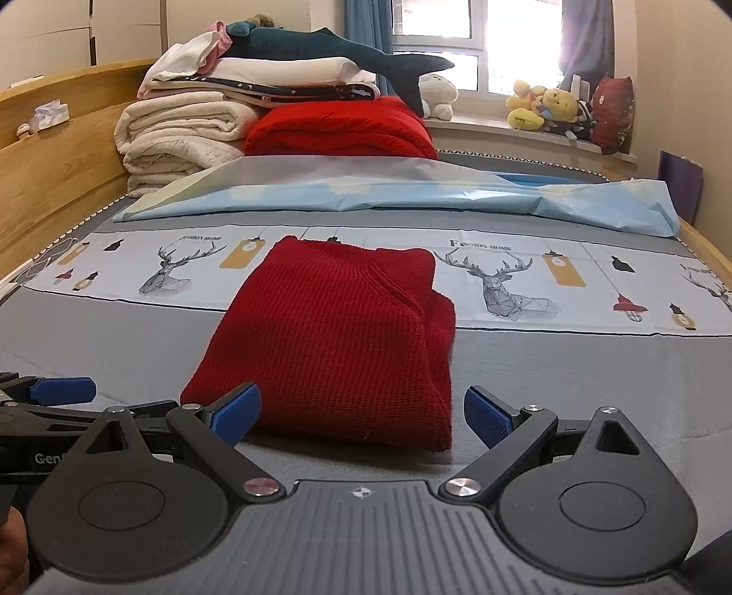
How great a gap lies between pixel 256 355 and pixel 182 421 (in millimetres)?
230

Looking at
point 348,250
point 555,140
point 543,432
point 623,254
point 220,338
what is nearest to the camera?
point 543,432

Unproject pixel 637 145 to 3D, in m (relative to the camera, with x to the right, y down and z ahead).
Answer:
(1.216, -0.720, 1.027)

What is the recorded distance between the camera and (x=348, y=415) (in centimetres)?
26.0

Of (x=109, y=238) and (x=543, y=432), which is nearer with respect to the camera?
(x=543, y=432)

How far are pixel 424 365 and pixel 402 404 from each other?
0.133ft

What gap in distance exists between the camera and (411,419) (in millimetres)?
255

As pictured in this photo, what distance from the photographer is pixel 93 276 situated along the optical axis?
2.011ft

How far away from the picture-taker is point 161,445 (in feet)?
0.26

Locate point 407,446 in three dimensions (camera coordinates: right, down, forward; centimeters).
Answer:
(3.6, 11.2, 26.1)

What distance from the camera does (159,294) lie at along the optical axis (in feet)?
1.76

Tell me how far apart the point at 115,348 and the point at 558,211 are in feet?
3.17

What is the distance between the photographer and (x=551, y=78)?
1.55 m

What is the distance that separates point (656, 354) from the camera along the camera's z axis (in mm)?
361

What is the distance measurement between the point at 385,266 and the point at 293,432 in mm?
219

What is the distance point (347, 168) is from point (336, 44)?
1.581 feet

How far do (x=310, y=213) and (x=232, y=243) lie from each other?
209 millimetres

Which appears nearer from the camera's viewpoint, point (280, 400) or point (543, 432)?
point (543, 432)

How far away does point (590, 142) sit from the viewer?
116.5 centimetres

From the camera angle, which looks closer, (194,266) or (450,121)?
(194,266)

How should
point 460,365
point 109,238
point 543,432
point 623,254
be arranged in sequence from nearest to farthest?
point 543,432, point 460,365, point 623,254, point 109,238

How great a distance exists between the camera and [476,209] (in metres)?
0.78

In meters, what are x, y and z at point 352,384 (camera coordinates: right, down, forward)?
(-0.009, 0.062, 0.274)
